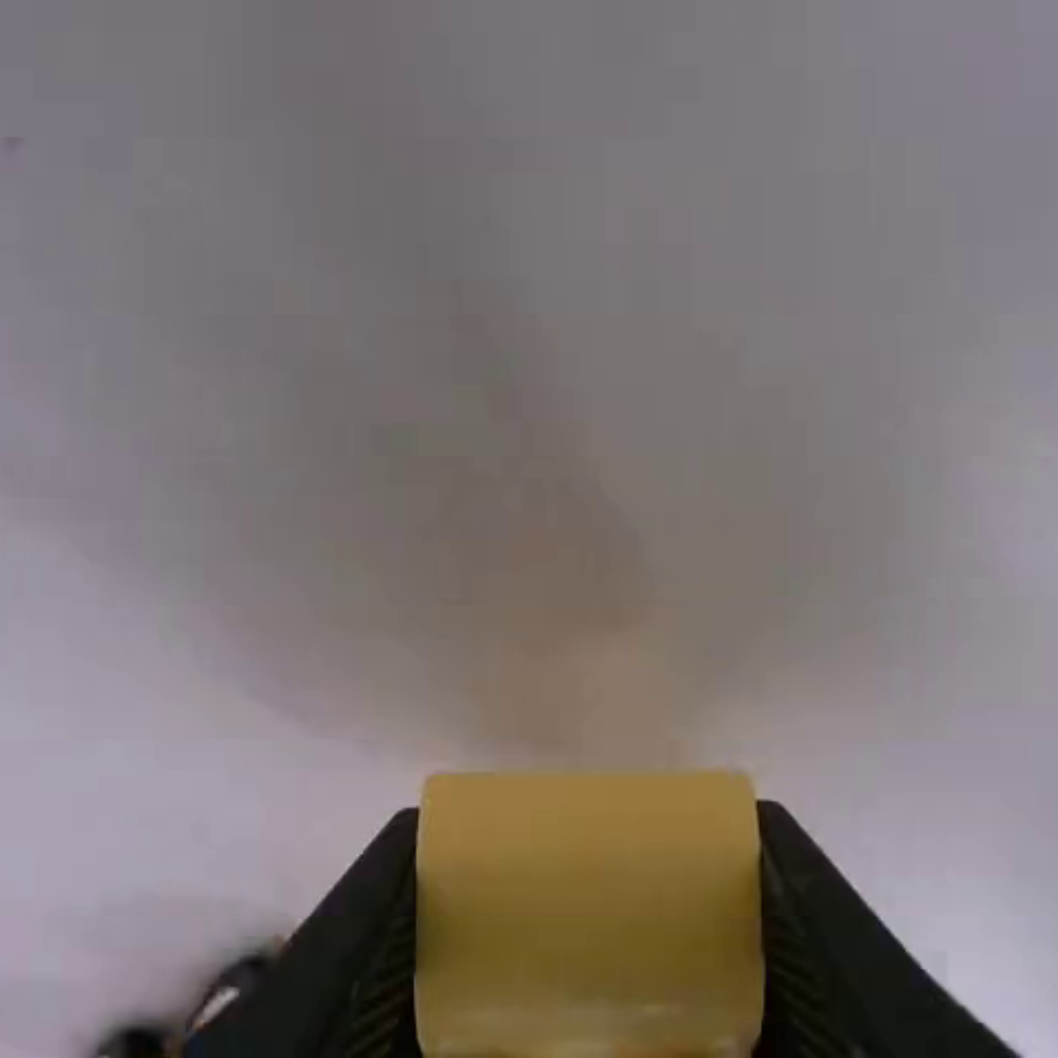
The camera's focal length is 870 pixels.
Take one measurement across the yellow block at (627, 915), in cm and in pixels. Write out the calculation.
Physical size ~ 3.0 cm
Edge pixels: (418, 917), (757, 914)
Size in pixels = sqrt((757 - 418)**2 + (917 - 914)**2) = 339 px
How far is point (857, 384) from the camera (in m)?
0.085
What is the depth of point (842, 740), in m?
0.120
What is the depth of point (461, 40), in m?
0.067
